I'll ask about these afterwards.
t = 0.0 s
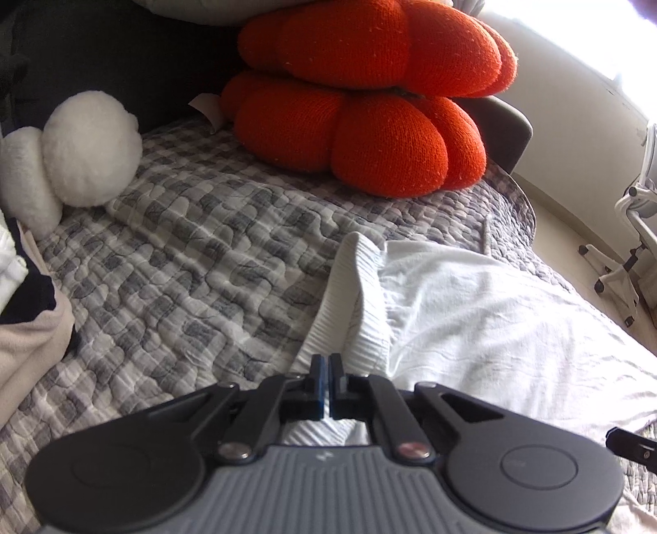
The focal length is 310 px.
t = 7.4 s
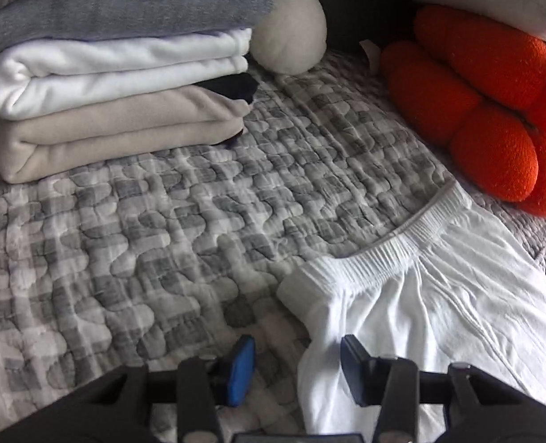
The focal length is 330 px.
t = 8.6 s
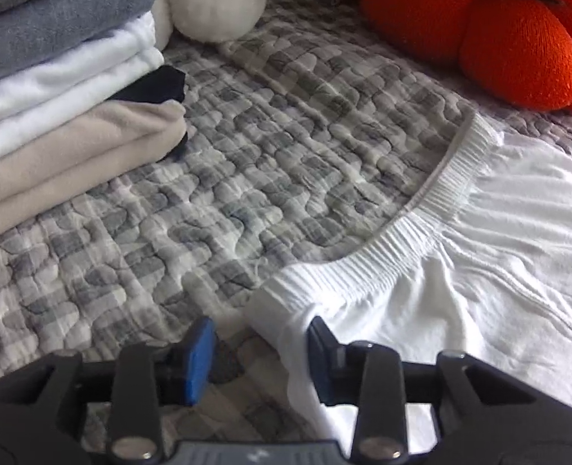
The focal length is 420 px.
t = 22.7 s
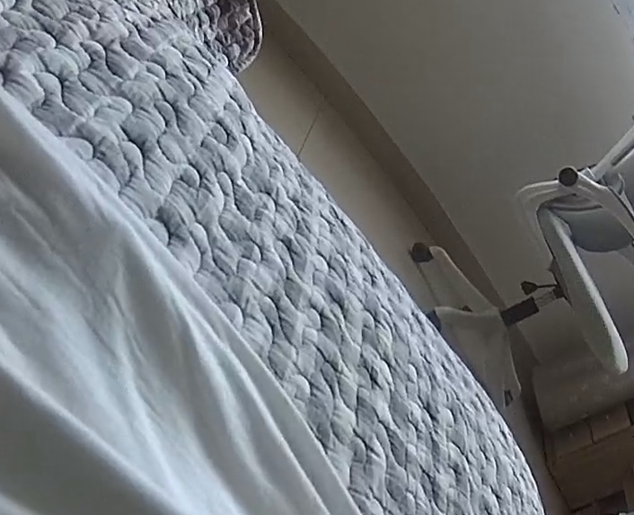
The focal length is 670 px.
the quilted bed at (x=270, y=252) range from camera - 33.1 cm
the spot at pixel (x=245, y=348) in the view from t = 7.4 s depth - 11.9 cm
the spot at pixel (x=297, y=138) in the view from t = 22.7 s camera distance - 174.8 cm
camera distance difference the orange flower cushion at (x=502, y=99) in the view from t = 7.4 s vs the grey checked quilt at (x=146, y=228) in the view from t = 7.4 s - 13.5 cm
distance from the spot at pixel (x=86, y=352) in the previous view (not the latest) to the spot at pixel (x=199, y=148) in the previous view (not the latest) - 15.0 cm
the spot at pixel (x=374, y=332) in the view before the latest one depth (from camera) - 18.3 cm
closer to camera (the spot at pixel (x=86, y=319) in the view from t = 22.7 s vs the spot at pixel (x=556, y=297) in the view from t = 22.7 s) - The spot at pixel (x=86, y=319) in the view from t = 22.7 s
